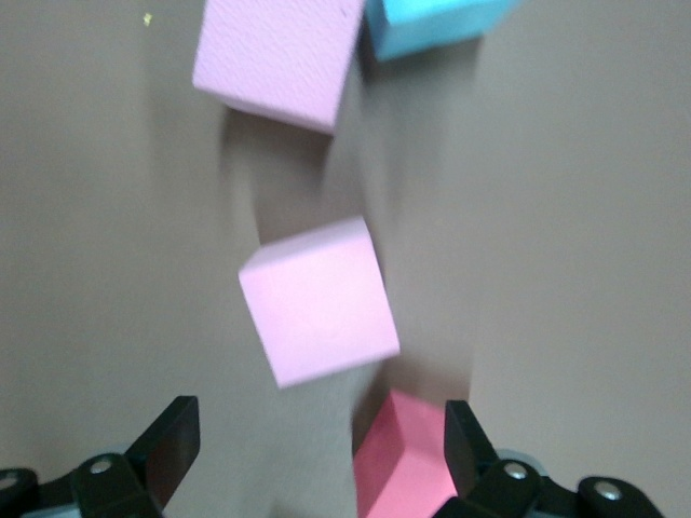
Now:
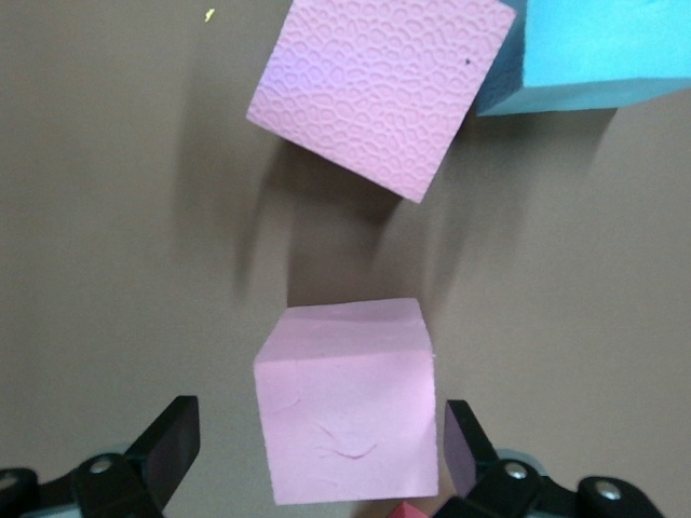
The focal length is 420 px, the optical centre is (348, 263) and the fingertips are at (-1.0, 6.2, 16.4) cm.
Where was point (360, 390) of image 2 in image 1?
[322, 280]
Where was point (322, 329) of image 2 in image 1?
[287, 245]
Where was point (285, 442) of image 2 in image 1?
[276, 334]
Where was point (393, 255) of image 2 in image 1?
[336, 186]
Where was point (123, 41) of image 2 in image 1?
[83, 52]
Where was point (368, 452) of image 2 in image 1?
[339, 330]
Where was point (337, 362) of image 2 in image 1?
[300, 258]
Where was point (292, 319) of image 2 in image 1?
[265, 248]
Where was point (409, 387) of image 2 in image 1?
[360, 271]
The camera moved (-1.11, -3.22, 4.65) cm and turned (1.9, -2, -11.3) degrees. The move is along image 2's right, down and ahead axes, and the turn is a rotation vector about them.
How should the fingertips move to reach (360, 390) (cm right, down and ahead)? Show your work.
Match in image 1: (322, 280)
Lens distortion: small
Without the rotation = (322, 280) rotated by (-1.9, 2, 11.3) degrees = (332, 290)
Shift in y = 290 - 390 = -100 px
Pixels from centre = 290 - 263 = 27 px
Depth = (focal length * move down - pixels from centre * move ahead) / shift = (420 * (-3.22) - 27 * 4.65) / (-100) = (-1352.4 - 125.55) / (-100) = -1477.95 / (-100) = 14.8 cm
Right of the camera = (x - centre x) * depth / focal length = (360 - 348) * 14.8 / 420 = 0.4 cm
Down from the camera = (y - centre y) * depth / focal length = (390 - 263) * 14.8 / 420 = 4.5 cm
From the fingertips = (right, down, depth) - fingertips = (0.4, 4.5, 14.8) - (-1.0, 6.2, 16.4) = (1.4, -1.7, -1.6) cm
Would closing now pinch that exact spot? no
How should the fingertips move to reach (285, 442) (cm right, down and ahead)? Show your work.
Match in image 1: (276, 334)
Lens distortion: small
Without the rotation = (276, 334) rotated by (-1.9, 2, 11.3) degrees = (277, 334)
Shift in y = 334 - 442 = -108 px
Pixels from centre = 334 - 263 = 71 px
Depth = (focal length * move down - pixels from centre * move ahead) / shift = (420 * (-3.22) - 71 * 4.65) / (-108) = (-1352.4 - 330.15) / (-108) = -1682.55 / (-108) = 15.6 cm
Right of the camera = (x - centre x) * depth / focal length = (285 - 348) * 15.6 / 420 = -2.3 cm
Down from the camera = (y - centre y) * depth / focal length = (442 - 263) * 15.6 / 420 = 6.6 cm
From the fingertips = (right, down, depth) - fingertips = (-2.3, 6.6, 15.6) - (-1.0, 6.2, 16.4) = (-1.3, 0.4, -0.8) cm
Would closing now pinch that exact spot? yes
